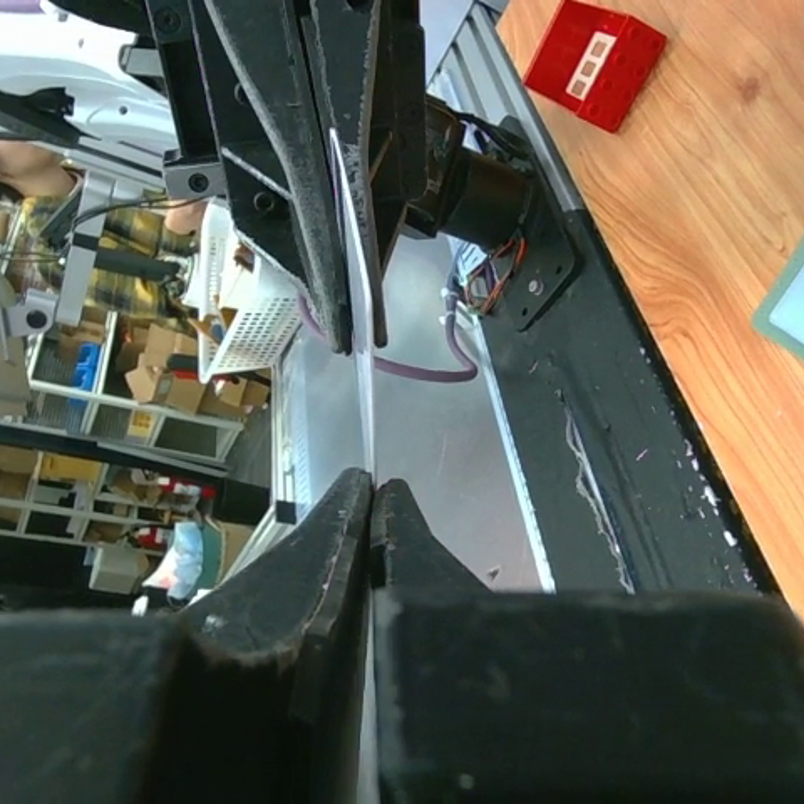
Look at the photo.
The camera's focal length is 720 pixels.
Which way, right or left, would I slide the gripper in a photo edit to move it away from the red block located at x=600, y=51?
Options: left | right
left
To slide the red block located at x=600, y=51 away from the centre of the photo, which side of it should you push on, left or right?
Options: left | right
left
